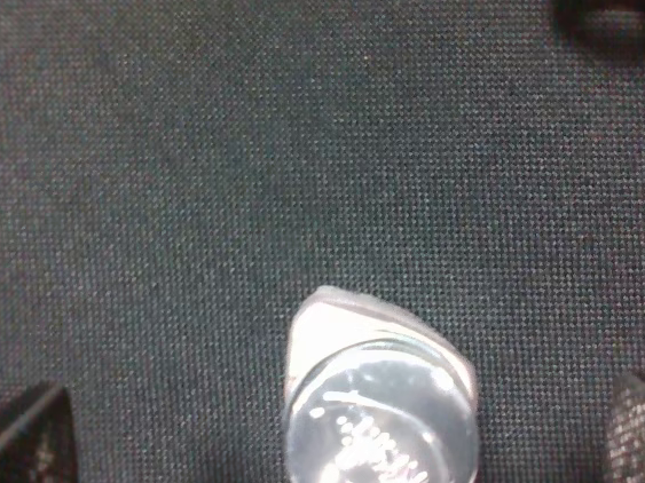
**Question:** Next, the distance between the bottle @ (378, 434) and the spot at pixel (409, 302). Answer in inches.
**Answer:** Looks like 3.4 inches.

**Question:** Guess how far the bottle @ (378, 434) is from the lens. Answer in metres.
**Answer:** The bottle @ (378, 434) sits about 0.105 metres away.

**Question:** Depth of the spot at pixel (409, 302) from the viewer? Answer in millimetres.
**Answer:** Roughly 188 millimetres from the viewpoint.

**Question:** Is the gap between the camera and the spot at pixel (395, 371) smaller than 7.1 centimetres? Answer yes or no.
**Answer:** No.

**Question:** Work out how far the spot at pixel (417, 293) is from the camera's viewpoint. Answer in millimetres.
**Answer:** About 188 millimetres.

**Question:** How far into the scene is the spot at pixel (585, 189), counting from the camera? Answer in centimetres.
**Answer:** I'd say 18.8 centimetres.

